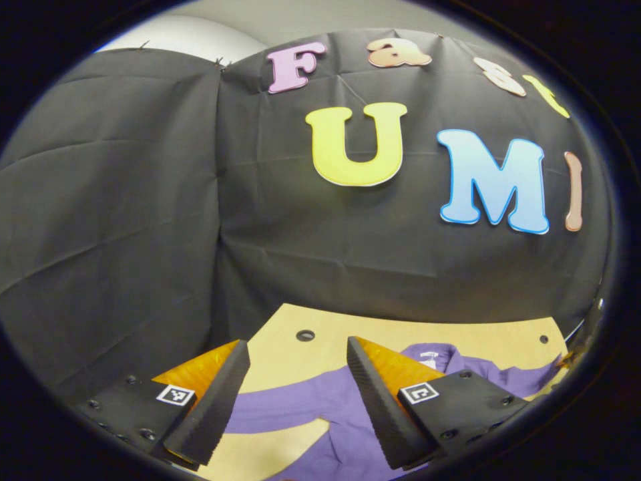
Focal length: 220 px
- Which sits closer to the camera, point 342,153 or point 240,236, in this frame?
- point 342,153
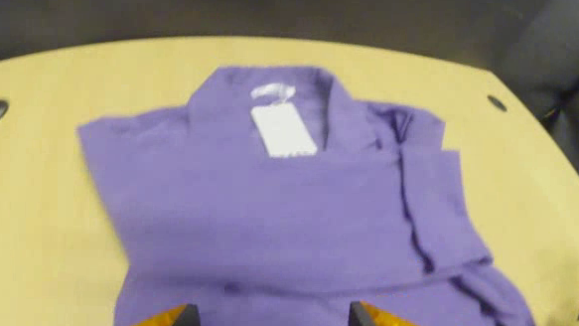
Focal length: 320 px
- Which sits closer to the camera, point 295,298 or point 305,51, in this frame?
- point 295,298
